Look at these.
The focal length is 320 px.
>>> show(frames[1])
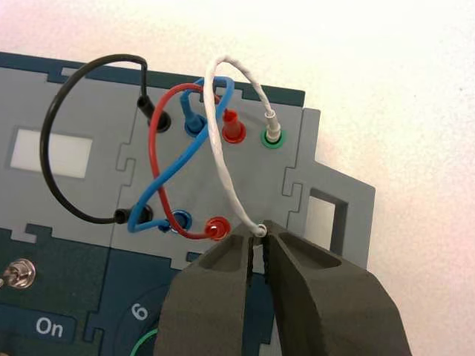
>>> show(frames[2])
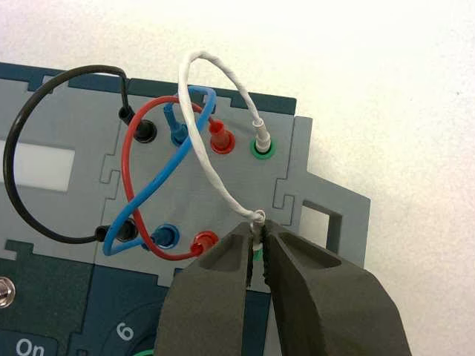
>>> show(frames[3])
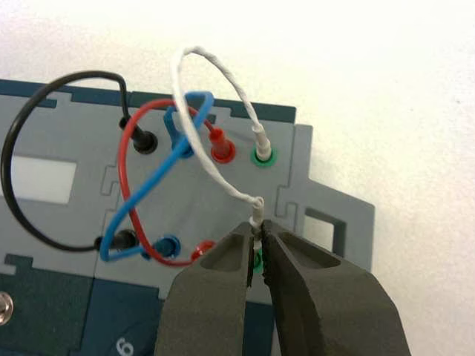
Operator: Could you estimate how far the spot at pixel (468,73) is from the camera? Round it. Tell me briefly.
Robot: It's about 26 centimetres away.
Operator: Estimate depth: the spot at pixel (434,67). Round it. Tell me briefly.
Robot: The spot at pixel (434,67) sits about 27 centimetres away.
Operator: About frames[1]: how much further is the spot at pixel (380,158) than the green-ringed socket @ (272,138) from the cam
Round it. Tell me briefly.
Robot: My estimate is 8 centimetres.
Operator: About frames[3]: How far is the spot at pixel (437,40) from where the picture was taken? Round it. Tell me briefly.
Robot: Roughly 27 centimetres from the viewpoint.
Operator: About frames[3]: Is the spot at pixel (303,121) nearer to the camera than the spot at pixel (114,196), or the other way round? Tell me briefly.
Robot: The nearer one is the spot at pixel (114,196).
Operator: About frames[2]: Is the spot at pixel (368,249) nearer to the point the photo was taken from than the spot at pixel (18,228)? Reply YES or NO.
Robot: NO.
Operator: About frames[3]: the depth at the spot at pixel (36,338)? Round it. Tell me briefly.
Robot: The spot at pixel (36,338) sits about 17 centimetres away.
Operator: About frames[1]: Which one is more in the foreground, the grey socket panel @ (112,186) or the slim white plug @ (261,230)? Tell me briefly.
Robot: Pretty sure it's the slim white plug.
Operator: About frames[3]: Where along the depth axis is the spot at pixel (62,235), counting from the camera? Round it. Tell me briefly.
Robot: I'd say 18 centimetres.
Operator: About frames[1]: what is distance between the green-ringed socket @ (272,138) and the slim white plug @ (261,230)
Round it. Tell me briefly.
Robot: It comes to 7 centimetres.
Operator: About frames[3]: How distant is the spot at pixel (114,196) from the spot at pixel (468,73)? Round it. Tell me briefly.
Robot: 29 centimetres or so.
